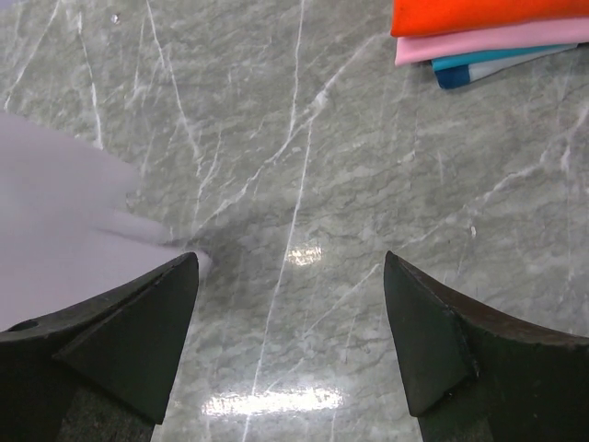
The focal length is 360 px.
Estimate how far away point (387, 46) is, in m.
0.35
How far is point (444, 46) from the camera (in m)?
0.28
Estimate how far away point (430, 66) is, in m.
0.33
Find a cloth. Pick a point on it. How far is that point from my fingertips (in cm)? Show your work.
Where the fingertips would meet: pixel (288, 264), depth ≈ 14.9 cm
Cloth: pixel (416, 17), depth ≈ 25.9 cm
Forward = object depth − fingertip depth = 25.9 − 14.9 = 11.0 cm
Right of the fingertips ≈ 8.8 cm
Down from the fingertips ≈ -16.4 cm
Total distance = √(forward² + right² + down²) = √(11.0² + 8.8² + (-16.4)²) = 21.6 cm
